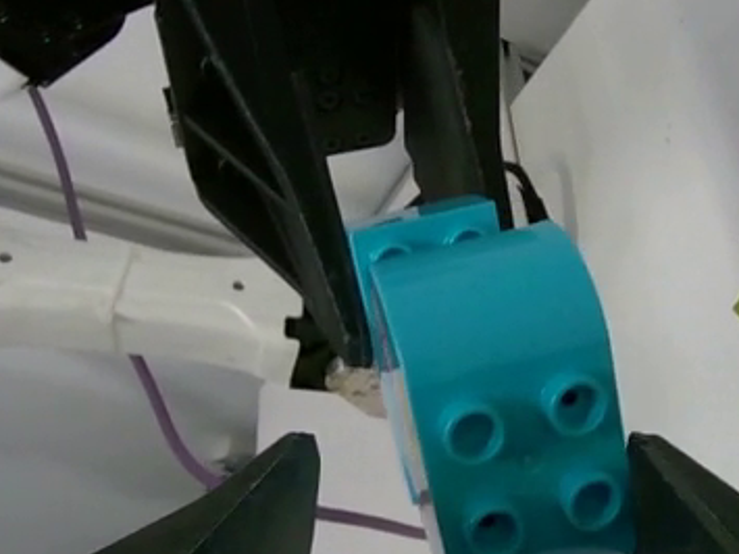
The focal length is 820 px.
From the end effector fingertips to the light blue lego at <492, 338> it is 1.3in.
